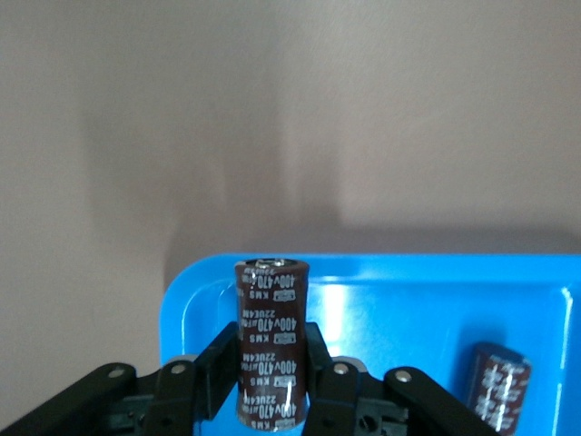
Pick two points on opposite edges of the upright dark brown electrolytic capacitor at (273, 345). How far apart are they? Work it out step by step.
True size ≈ 2.3 cm
Edges: (240, 345), (305, 345)
Size in the image = 305 − 240 = 65 px
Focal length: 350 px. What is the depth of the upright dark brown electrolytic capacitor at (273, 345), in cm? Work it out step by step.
Depth = focal length × true size / size in the image = 350 × 2.3 / 65 = 12.4 cm
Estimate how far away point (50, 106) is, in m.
0.188
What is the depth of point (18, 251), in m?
0.197
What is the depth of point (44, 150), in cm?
19.1
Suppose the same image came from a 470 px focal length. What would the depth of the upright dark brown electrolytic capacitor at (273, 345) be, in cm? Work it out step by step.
Depth = focal length × true size / size in the image = 470 × 2.3 / 65 = 16.6 cm
